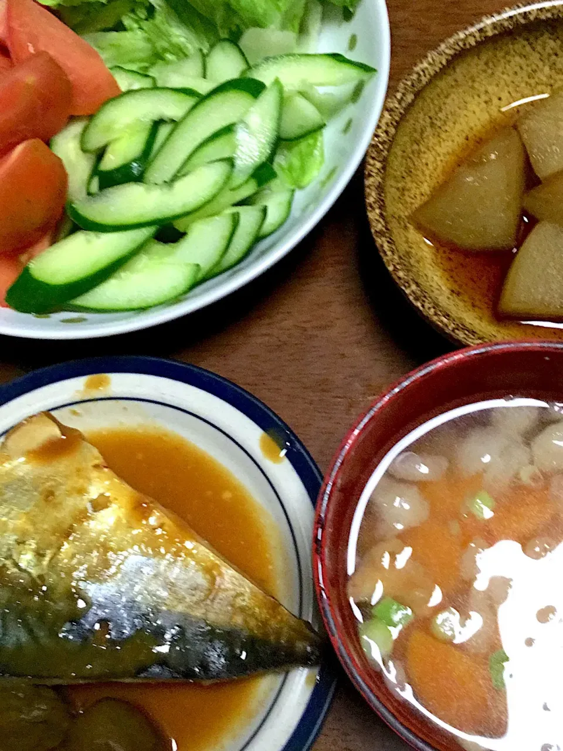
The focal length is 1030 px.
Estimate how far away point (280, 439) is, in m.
0.317
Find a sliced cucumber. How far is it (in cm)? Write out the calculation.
Location: (150, 200)
Endpoints: (74, 220), (228, 179)
Size in the image = √((228 − 74)² + (220 − 179)²) = 159 px
Real size ≈ 5.0 cm
Distance = focal length × real size / size in the image = 1030 × 5.0 / 159 = 32.4 cm
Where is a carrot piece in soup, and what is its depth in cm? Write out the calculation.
Location: (454, 686)
Endpoints: (408, 641), (501, 731)
Size in the image = √((501 − 408)² + (731 − 641)²) = 129 px
Real size ≈ 3.4 cm
Distance = focal length × real size / size in the image = 1030 × 3.4 / 129 = 27.1 cm
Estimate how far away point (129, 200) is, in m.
0.321
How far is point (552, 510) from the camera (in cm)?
27.8
